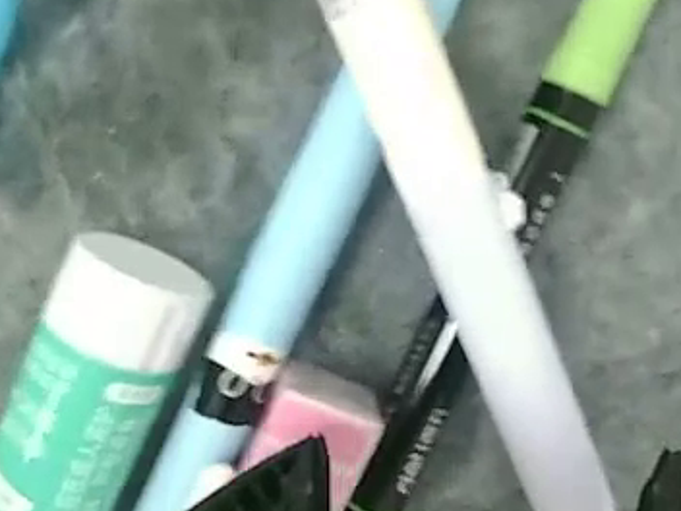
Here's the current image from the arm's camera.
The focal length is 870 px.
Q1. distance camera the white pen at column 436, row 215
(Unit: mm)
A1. The depth is 118 mm.

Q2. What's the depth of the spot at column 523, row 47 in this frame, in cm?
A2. The spot at column 523, row 47 sits about 13.1 cm away.

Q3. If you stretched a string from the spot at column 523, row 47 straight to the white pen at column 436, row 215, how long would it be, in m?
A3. The distance is about 0.032 m.

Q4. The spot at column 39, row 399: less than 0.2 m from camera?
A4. Yes.

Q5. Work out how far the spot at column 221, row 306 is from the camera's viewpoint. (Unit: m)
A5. Depth: 0.137 m.

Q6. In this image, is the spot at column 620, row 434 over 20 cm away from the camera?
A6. No.

